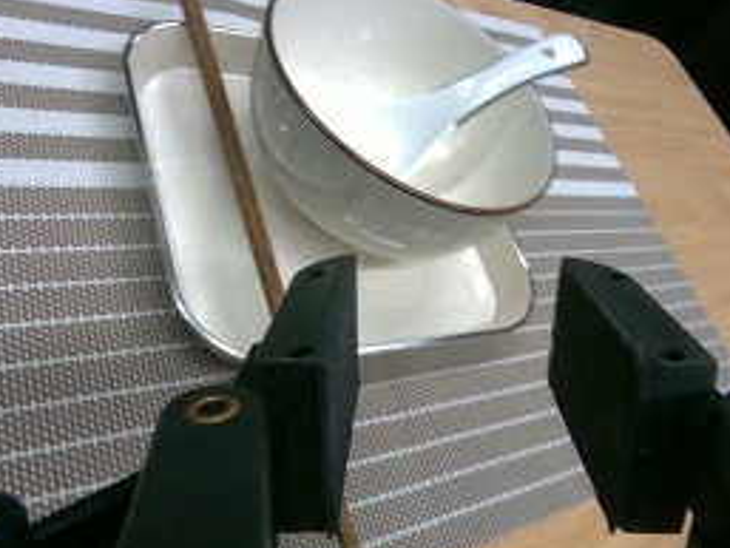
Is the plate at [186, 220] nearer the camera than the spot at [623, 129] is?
Yep
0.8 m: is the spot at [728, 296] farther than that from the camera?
Nope
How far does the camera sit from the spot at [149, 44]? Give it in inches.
9.6
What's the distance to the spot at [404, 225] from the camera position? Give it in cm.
19.7
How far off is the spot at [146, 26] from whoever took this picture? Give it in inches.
9.5
